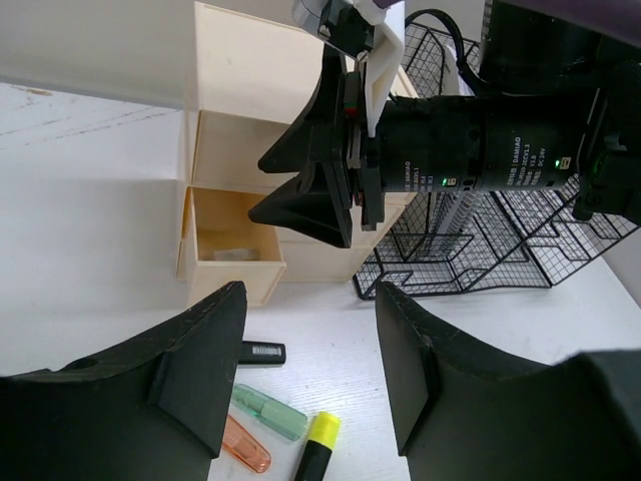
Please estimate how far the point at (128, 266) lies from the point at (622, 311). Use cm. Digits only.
84.8
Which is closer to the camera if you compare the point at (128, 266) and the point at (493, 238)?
point at (128, 266)
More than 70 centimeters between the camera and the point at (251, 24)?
No
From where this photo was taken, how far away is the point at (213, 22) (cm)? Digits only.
36.0
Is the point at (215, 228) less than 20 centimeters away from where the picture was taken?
No
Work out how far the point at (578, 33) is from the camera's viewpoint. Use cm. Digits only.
17.1
